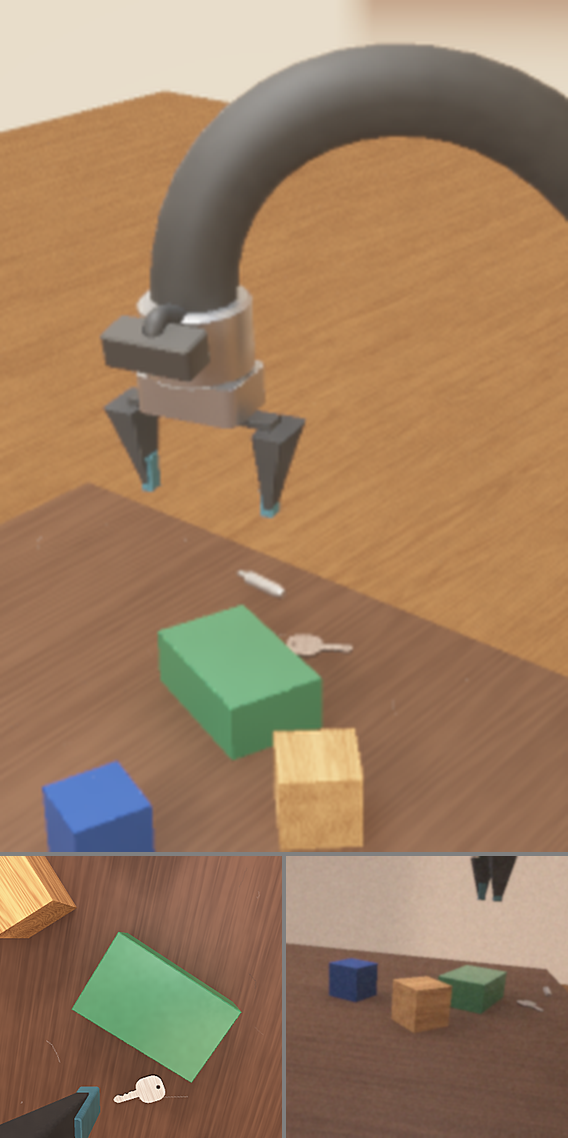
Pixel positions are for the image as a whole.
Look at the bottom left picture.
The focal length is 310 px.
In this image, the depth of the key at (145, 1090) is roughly 30.1 cm.
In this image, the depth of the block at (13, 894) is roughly 23.3 cm.
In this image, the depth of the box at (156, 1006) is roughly 24.3 cm.
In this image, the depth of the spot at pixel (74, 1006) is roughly 25.1 cm.
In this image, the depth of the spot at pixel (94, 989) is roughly 24.7 cm.
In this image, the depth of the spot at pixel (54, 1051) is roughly 30.8 cm.
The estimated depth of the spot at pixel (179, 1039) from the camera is 24.6 cm.
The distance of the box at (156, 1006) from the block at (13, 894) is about 13.0 cm.
